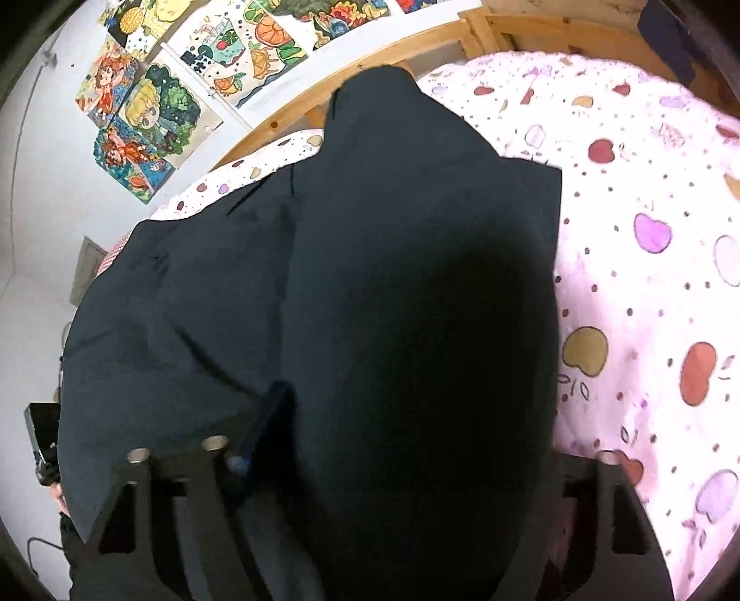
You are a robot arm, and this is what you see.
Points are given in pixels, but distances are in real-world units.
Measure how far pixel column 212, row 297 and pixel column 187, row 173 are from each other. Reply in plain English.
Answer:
That's roughly 0.957 meters.
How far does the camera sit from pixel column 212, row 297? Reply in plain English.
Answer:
That's 0.119 meters.
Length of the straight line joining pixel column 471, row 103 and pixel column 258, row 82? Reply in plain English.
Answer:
approx 0.720 meters
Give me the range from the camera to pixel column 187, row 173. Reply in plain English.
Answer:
That's 0.740 meters.
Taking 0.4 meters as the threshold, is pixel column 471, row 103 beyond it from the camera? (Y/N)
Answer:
N
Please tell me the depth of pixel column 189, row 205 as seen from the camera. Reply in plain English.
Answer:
That's 0.340 meters.
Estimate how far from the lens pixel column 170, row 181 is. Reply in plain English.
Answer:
The camera is 0.749 meters from pixel column 170, row 181.
